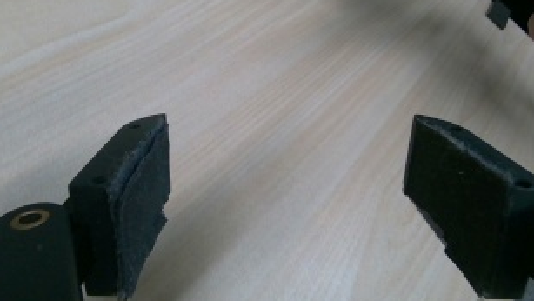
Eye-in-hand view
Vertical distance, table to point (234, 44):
0 cm
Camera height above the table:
14 cm
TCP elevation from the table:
5 cm
